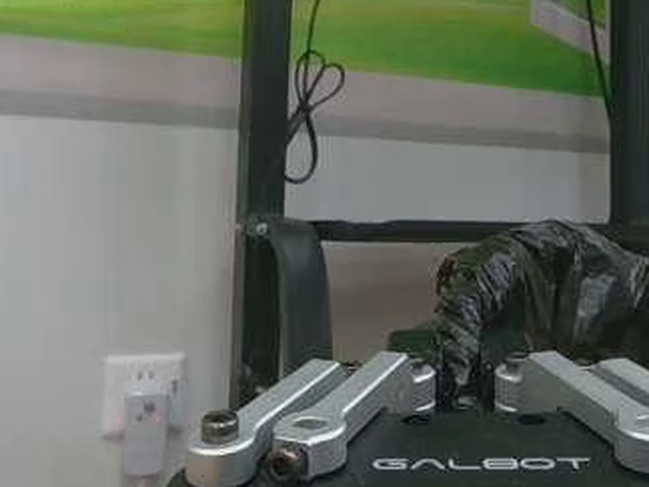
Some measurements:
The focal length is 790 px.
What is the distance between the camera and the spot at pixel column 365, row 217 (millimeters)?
Somewhere near 996 millimeters.

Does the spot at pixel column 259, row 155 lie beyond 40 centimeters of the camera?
yes

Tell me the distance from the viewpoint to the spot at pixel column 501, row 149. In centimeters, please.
106.7 centimeters or so.

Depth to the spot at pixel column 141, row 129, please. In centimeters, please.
89.8 centimeters or so.

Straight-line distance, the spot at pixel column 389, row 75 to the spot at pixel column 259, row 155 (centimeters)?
Roughly 28.1 centimeters.

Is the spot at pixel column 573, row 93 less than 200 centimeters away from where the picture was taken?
yes

